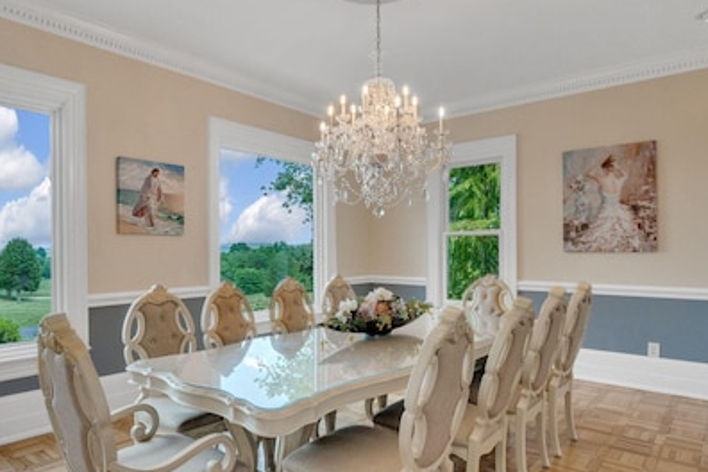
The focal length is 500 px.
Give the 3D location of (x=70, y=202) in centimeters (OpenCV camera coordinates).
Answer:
(-194, -23, 319)

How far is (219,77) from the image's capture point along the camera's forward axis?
4258 millimetres

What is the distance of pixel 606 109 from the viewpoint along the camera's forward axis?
15.5 feet

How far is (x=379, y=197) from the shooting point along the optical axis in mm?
3401

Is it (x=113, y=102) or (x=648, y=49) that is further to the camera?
(x=648, y=49)

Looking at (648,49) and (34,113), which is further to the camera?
(648,49)

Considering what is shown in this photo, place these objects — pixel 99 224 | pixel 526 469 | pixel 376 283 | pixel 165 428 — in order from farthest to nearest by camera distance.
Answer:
pixel 376 283, pixel 99 224, pixel 526 469, pixel 165 428

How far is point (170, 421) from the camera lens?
7.27 ft

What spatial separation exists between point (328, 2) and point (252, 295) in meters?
2.75

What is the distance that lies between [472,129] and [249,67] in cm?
248

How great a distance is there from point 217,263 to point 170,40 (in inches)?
71.8

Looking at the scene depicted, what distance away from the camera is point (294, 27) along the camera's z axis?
3.52 m

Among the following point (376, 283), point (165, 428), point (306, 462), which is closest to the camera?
point (306, 462)

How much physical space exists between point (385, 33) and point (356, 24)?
261 millimetres

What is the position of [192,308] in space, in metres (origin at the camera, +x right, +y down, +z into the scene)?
(-1.36, 0.61, 4.02)

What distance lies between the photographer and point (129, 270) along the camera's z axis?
357 centimetres

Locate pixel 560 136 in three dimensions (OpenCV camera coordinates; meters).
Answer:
(1.89, -0.92, 4.95)

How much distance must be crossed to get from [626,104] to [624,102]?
2cm

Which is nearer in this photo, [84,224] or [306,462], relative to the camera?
[306,462]

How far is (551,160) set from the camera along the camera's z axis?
16.4 feet

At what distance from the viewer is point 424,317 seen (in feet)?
12.4

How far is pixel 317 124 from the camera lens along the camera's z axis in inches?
215

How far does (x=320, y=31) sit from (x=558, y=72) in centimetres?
231
